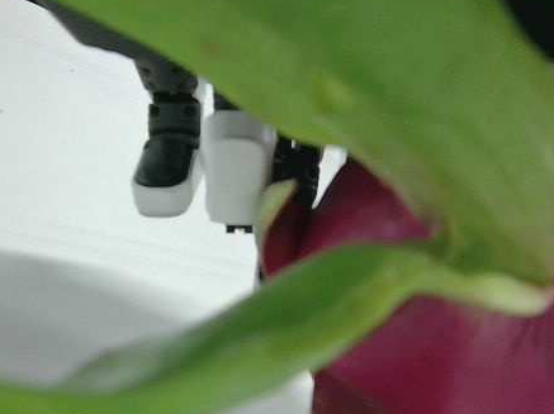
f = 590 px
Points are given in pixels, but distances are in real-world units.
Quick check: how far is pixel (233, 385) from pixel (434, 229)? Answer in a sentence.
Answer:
The distance of pixel (233, 385) from pixel (434, 229) is about 41 mm.
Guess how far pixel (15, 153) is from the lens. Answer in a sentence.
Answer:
From where the picture was taken, pixel (15, 153) is about 294 mm away.
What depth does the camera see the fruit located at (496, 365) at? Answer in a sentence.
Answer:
Relative to the camera, the fruit located at (496, 365) sits at a depth of 96 mm.
